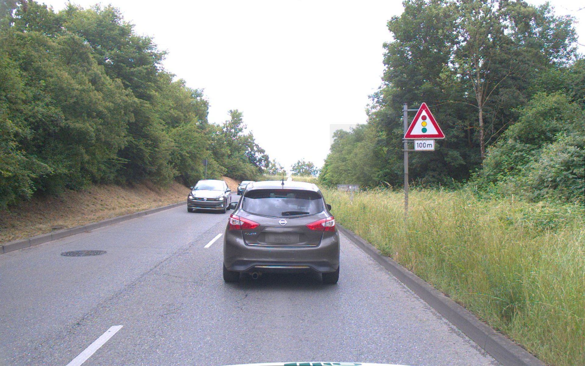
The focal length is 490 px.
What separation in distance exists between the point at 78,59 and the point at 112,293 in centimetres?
1259

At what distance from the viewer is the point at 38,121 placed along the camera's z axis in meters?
13.0

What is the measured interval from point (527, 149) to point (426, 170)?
10291 millimetres

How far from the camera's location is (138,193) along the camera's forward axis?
26746mm

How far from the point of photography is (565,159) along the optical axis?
49.0 ft

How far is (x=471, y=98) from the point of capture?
1142 inches

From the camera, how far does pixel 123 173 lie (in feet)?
83.8

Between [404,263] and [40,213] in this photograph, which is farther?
[40,213]

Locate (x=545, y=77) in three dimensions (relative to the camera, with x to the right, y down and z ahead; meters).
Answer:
(16.50, -6.47, 32.66)

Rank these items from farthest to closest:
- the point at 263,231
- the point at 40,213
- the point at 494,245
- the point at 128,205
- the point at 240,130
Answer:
the point at 240,130
the point at 128,205
the point at 40,213
the point at 263,231
the point at 494,245

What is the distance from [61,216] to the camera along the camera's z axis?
618 inches

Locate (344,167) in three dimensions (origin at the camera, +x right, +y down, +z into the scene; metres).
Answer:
(2.14, -0.54, 22.21)

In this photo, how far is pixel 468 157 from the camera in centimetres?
3006

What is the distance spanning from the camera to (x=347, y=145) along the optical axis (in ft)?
73.0

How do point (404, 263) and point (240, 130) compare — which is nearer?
point (404, 263)

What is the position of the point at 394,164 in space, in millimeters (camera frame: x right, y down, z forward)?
(7099, -1058, 35842)

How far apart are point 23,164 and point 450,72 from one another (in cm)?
2504

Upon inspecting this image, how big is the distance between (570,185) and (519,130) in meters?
8.49

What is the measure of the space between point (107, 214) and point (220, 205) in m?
6.07

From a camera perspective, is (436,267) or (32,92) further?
(32,92)

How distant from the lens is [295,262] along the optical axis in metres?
6.79

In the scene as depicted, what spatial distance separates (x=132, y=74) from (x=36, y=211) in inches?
437

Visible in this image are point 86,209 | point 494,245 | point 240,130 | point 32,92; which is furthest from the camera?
point 240,130
